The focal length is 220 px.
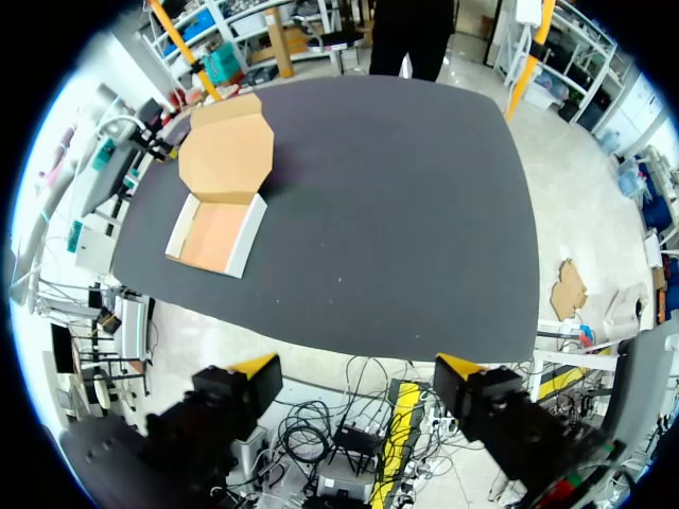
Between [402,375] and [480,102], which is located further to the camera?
[402,375]

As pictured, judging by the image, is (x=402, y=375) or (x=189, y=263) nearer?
(x=189, y=263)

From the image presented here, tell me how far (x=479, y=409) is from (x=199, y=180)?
1.660ft

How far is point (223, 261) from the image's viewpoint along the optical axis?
0.355 meters

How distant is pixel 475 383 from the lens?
67 millimetres

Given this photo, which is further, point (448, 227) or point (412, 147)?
point (412, 147)

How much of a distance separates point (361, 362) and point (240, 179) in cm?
89.7

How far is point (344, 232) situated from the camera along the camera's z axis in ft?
1.132

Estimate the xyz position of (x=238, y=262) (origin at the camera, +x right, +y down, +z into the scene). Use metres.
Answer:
(-0.191, -0.016, 0.329)

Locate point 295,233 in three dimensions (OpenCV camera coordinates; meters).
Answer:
(-0.098, -0.063, 0.353)

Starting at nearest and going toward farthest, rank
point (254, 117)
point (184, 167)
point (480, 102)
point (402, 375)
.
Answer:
point (254, 117), point (184, 167), point (480, 102), point (402, 375)

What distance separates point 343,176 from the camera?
37.0cm

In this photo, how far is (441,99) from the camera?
0.411 meters

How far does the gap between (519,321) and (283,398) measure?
1008 mm

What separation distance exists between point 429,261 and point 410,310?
0.079 metres

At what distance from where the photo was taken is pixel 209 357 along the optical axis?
1081mm

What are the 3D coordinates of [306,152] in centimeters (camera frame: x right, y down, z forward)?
(-9.9, -24.2, 39.5)

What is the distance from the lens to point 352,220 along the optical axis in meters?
0.349

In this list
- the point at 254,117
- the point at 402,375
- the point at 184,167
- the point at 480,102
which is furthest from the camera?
the point at 402,375

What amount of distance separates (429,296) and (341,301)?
12.9 centimetres

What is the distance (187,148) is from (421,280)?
1.692 feet

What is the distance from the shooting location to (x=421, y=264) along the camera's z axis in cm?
32.3

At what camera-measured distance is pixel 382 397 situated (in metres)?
0.905
